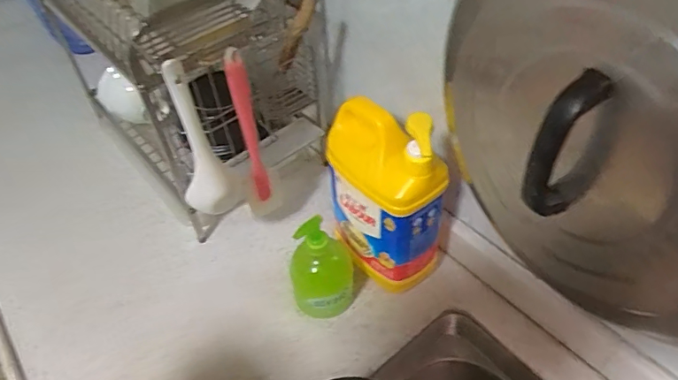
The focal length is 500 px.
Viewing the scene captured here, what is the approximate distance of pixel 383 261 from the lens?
0.65 metres

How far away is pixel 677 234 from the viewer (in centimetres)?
30.6

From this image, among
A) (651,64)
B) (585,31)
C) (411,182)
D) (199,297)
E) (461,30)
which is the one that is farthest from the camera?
(199,297)

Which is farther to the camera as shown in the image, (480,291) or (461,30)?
(480,291)

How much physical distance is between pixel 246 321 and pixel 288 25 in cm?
39.6

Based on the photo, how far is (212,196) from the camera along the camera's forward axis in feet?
2.03

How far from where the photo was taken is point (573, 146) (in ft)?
1.16

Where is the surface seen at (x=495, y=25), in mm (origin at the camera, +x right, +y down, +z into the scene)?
(116, -122, 373)

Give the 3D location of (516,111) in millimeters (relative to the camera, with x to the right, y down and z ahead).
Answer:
(132, -58, 374)

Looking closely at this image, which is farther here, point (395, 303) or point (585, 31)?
point (395, 303)

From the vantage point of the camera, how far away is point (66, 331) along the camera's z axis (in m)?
0.72

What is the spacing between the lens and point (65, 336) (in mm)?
717

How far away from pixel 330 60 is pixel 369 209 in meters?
0.27

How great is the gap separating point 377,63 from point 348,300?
32.7 cm

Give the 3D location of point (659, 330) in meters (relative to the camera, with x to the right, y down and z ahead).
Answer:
(0.228, 0.100, 0.358)

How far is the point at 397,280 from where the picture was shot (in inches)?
26.25

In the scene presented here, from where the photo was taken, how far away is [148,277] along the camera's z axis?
77.6 cm

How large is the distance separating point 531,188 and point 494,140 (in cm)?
7.6

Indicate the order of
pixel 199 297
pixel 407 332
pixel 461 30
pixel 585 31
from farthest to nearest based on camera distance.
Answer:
pixel 199 297, pixel 407 332, pixel 461 30, pixel 585 31

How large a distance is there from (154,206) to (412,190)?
482 millimetres

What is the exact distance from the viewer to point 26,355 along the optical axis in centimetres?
68.6

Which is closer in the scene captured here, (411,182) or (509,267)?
(411,182)

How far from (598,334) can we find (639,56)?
41.3 centimetres
